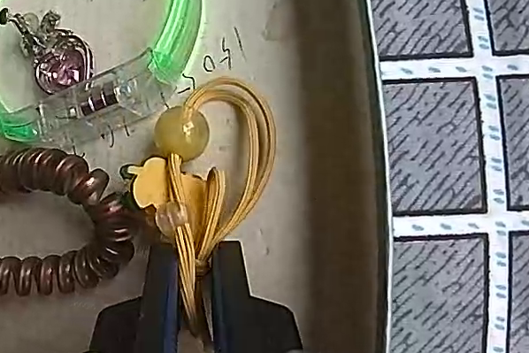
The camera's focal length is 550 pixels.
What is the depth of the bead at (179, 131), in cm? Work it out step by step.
Actual size ≈ 1.4 cm
Edge pixels: (155, 123), (208, 141)
Size in pixels = √((208 - 155)² + (141 - 123)²) = 56 px
Depth = focal length × actual size / size in pixels = 550 × 1.4 / 56 = 13.8 cm
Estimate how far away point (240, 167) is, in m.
0.133
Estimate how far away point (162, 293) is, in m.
0.098
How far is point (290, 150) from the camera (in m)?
0.131
